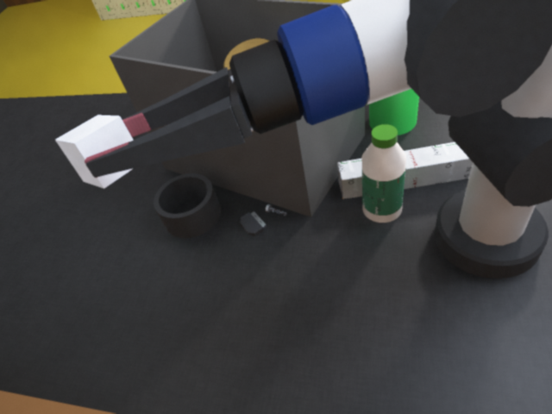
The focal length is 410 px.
Tell me the distance from the viewpoint to the plug at pixel (252, 223). Measure in millimeters. No need to be exact. Answer: 610
Give the depth of the cube at pixel (94, 143) relative to the camera. Measure in millimeters. No need to be exact. Answer: 291
Can you estimate how far the cube at pixel (94, 143) is from the bottle at pixel (383, 175)? Measure in millimeters. No need to be exact. Answer: 345
Let me know the depth of the bottle at pixel (383, 175). Measure in millimeters. No need to be exact. Answer: 515
Tell me the distance from the viewpoint to the spot at (294, 188). Measure in millimeters. No need to be exact. Answer: 581
